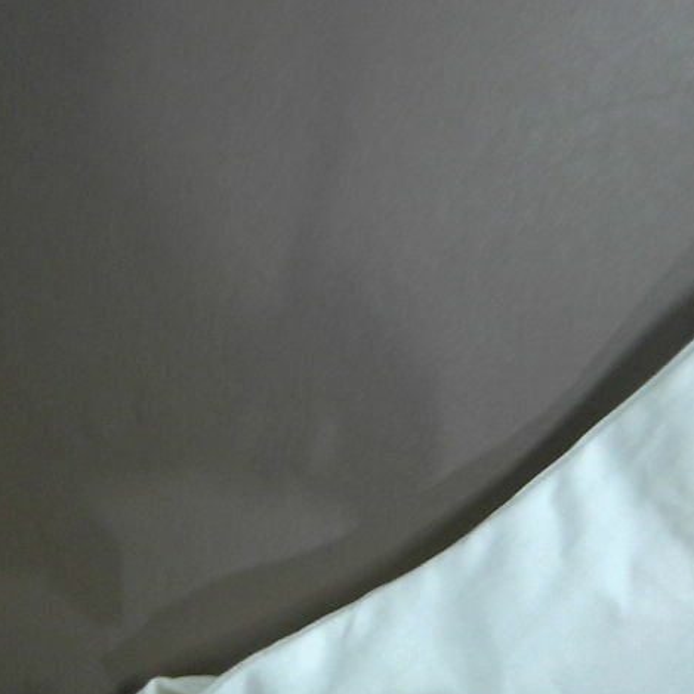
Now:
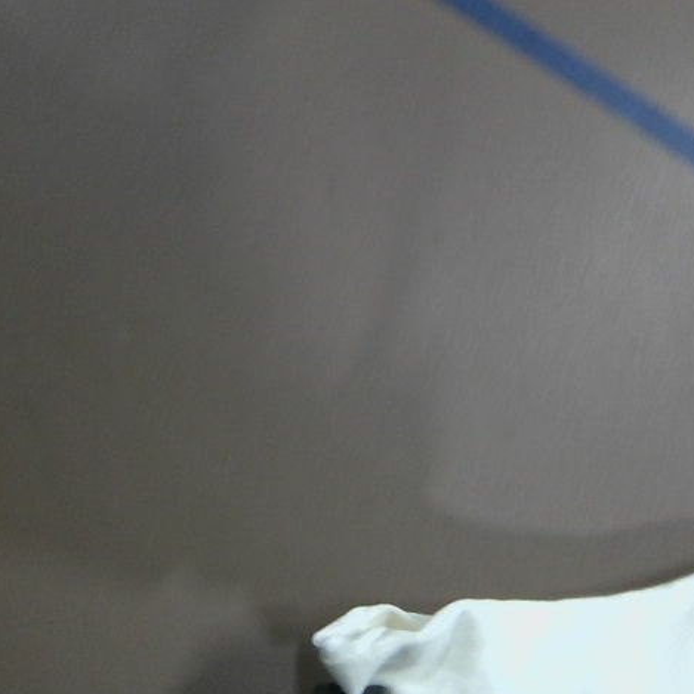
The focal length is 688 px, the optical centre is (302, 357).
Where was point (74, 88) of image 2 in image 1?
out of view
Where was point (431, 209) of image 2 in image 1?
out of view
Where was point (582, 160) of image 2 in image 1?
out of view
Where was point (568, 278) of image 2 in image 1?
out of view
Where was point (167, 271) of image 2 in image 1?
out of view
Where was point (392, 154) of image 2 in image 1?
out of view
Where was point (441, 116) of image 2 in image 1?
out of view
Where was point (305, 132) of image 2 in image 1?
out of view
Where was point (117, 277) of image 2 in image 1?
out of view
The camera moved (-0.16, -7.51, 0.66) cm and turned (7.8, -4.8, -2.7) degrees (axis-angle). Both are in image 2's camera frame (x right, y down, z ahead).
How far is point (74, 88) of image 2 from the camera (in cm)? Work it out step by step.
Same point in image 1: out of view, so can't triangulate
Depth by eye ≈ 19.6 cm
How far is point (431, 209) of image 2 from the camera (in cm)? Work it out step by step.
Same point in image 1: out of view, so can't triangulate
Depth by eye ≈ 20.2 cm
